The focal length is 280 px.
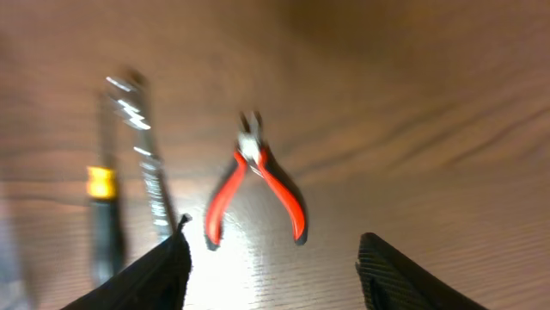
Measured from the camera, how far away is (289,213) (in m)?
0.244

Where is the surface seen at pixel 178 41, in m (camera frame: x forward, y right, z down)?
(0.219, -0.074, -0.088)

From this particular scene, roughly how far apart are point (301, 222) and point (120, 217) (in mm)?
156

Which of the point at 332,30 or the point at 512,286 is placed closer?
the point at 332,30

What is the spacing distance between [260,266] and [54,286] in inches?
7.25

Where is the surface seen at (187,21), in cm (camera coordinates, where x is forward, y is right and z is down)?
(21.7, -6.6, -10.4)

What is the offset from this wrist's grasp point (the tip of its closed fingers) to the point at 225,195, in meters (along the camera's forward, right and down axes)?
(0.144, -0.040, 0.001)

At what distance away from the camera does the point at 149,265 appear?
2.75 inches

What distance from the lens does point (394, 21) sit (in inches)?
8.81

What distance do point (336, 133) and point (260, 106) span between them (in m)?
0.068

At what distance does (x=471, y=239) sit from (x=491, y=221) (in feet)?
0.079

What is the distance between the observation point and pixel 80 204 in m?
0.235

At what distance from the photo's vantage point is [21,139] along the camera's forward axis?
0.225 meters

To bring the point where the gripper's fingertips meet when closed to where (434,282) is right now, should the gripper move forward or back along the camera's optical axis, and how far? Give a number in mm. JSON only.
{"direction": "back", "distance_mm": 34}

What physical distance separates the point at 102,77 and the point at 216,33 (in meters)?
0.098

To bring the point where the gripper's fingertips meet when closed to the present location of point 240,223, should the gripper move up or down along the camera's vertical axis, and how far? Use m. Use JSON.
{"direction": "down", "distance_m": 0.026}

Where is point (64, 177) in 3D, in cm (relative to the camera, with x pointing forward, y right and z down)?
(23.2, -17.4, 2.0)

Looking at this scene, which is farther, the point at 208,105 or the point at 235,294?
the point at 235,294

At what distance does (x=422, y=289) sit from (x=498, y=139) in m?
0.252

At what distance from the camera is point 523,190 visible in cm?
25.0

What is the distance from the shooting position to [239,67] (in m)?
0.224

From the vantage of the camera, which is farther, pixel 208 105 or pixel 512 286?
pixel 512 286

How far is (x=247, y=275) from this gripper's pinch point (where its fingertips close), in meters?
0.175

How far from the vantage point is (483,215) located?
252 millimetres

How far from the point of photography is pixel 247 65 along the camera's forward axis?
22.4cm
